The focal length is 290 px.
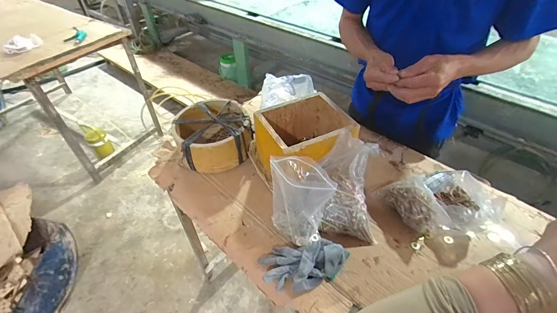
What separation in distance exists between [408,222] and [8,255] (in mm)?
1683

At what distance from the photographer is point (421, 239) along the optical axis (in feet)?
2.260

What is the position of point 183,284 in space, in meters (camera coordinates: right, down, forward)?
(-0.460, 0.621, 1.420)

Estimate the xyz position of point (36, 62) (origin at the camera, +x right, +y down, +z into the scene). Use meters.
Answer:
(-1.187, -0.461, 1.438)

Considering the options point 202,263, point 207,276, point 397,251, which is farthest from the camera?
point 207,276

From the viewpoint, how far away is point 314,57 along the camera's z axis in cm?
200.9

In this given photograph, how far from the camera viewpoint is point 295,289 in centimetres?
59.1

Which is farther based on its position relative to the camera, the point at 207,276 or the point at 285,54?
the point at 285,54

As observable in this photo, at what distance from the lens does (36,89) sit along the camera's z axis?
4.932 feet

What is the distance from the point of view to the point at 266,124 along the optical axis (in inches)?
28.34

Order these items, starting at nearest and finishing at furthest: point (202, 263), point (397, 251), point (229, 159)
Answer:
point (397, 251) < point (229, 159) < point (202, 263)

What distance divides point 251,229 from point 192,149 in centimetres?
27.0

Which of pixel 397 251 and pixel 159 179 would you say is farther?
pixel 159 179

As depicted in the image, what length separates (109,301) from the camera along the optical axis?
1383mm

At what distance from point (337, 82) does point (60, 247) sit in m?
1.895

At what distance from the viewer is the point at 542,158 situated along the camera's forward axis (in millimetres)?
1767

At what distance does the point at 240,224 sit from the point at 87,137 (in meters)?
1.695

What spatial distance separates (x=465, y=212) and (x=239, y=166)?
0.591 m

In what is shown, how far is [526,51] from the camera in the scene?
732 mm

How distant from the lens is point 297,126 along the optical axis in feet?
2.848

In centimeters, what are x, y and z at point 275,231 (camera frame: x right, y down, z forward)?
(-0.8, 18.2, 70.9)

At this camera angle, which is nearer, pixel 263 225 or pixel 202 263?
pixel 263 225

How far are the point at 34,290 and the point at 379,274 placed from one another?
4.510 ft
